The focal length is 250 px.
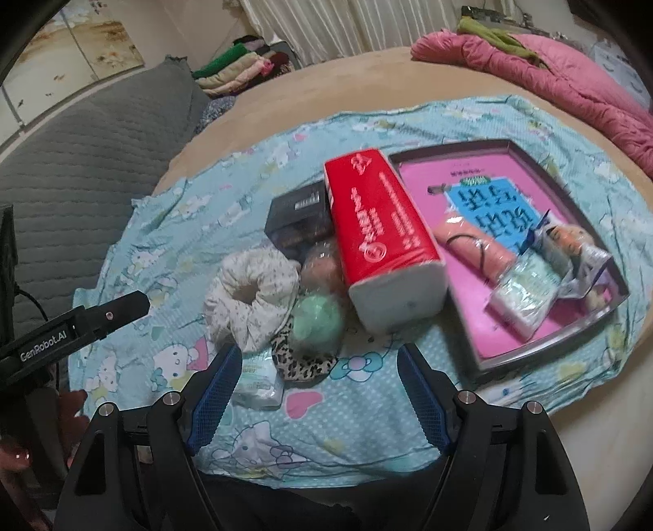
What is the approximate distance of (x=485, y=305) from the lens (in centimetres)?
19.9

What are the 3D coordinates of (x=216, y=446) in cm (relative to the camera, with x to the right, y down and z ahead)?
(-11.5, 18.0, 21.1)

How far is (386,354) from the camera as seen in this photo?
21.7 cm

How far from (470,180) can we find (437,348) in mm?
239

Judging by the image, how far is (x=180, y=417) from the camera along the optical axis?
66 mm

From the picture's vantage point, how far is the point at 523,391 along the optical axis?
0.148 metres

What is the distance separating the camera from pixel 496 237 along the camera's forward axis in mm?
231

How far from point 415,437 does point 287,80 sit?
159.0 cm

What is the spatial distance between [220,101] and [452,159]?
1.554m

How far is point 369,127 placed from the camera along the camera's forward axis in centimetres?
46.2

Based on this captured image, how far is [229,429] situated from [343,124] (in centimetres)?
60.1

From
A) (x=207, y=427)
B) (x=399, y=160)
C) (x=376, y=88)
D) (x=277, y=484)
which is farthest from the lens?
(x=376, y=88)

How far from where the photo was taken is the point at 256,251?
25.3 cm

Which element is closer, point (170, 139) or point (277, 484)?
point (277, 484)

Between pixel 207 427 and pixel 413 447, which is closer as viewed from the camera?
pixel 207 427

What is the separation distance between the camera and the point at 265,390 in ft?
0.674

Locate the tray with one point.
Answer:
[543,351]

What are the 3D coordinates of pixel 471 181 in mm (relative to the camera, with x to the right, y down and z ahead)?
(206, -135, 285)
